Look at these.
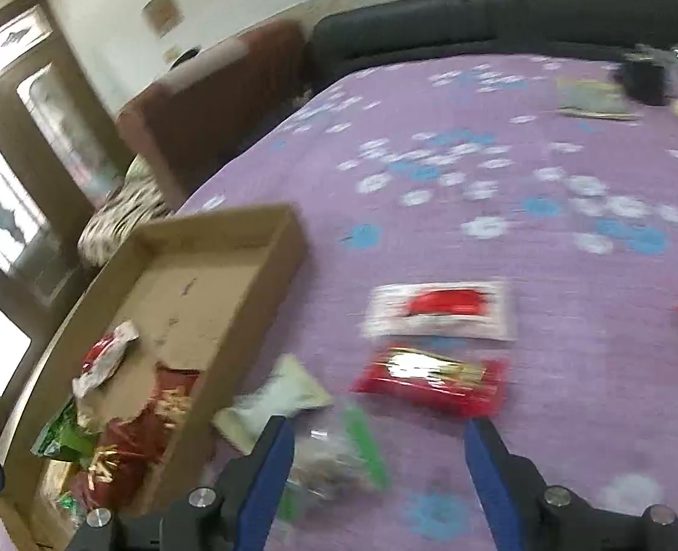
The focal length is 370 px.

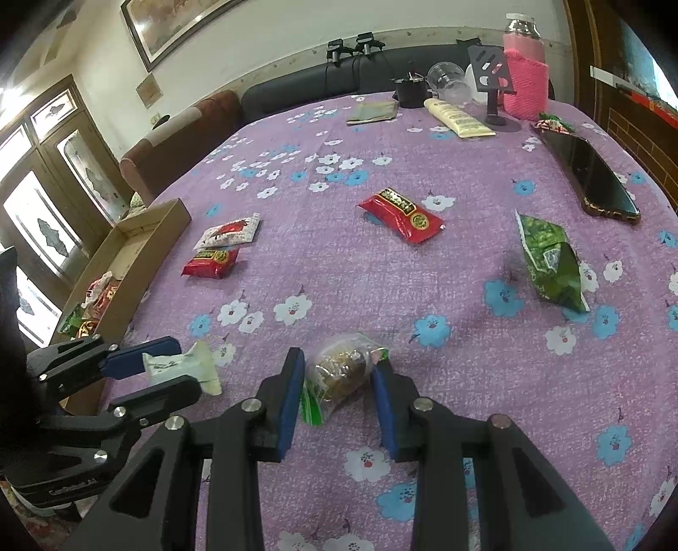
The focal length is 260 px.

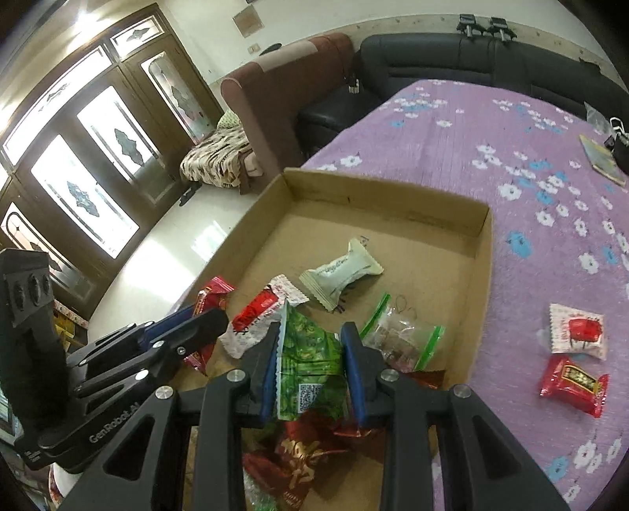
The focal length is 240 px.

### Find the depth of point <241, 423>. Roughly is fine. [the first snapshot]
About 169 millimeters.

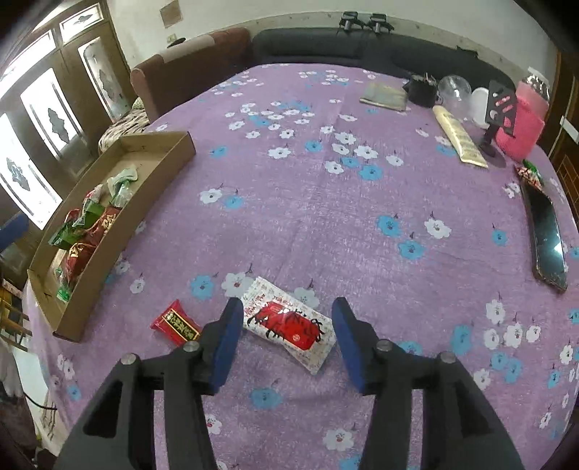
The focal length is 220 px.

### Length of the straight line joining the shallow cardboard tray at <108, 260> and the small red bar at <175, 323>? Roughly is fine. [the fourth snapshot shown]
About 127 millimeters.

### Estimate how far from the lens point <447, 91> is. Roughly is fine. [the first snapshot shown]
About 431 millimeters.

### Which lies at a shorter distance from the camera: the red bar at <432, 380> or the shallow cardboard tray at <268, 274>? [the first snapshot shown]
The red bar.

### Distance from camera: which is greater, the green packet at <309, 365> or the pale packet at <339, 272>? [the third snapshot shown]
The pale packet.

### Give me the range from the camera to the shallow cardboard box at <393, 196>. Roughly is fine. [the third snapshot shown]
About 190 millimeters.

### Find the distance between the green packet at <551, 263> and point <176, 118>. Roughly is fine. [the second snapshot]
About 1744 millimeters.

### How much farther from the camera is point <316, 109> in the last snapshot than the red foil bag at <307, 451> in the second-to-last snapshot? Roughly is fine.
206 millimeters.

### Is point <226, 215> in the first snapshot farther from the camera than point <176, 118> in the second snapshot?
No.

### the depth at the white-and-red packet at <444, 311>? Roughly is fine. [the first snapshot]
About 178 millimeters.

